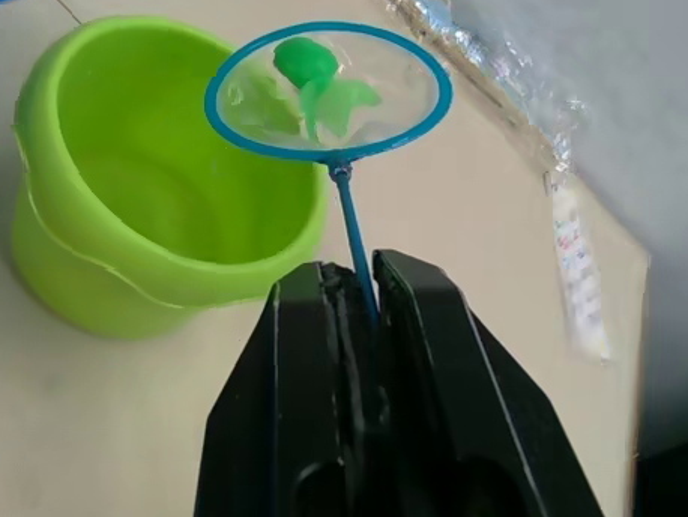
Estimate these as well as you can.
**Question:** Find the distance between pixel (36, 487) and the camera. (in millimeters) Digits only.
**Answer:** 223

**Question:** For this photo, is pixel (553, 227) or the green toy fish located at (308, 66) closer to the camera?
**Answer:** green toy fish located at (308, 66)

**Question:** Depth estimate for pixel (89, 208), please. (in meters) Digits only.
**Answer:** 0.187

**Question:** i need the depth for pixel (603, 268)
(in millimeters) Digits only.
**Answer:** 599

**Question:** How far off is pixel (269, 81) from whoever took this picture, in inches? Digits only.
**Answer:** 7.7

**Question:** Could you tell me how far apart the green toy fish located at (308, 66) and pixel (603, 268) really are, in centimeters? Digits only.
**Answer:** 48.8

